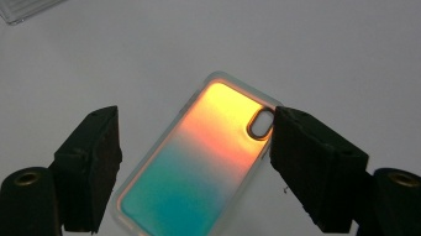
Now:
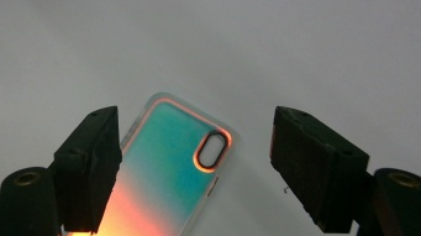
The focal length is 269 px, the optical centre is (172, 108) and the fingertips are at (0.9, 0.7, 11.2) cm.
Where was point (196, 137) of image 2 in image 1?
[247, 113]
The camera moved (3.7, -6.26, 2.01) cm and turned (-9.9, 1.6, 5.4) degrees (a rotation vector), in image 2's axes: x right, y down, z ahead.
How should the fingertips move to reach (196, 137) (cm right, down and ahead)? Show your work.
Match in image 1: (247, 113)
Lens distortion: small
Without the rotation = (247, 113) rotated by (9.9, -1.6, -5.4) degrees = (238, 60)
Shift in y = 60 - 137 = -77 px
Pixels from centre = 60 - 108 = -48 px
Depth = (focal length × move down - pixels from centre × move ahead) / shift = (269 × (-6.26) - (-48) × 2.01) / (-77) = (-1683.94 - (-96.48)) / (-77) = -1587.46 / (-77) = 20.6 cm
Right of the camera = (x - centre x) × depth / focal length = (196 - 172) × 20.6 / 269 = 1.8 cm
Down from the camera = (y - centre y) × depth / focal length = (137 - 108) × 20.6 / 269 = 2.2 cm
From the fingertips = (right, down, depth) - fingertips = (1.8, 2.2, 20.6) - (0.9, 0.7, 11.2) = (0.9, 1.5, 9.4) cm
Between the fingers? no
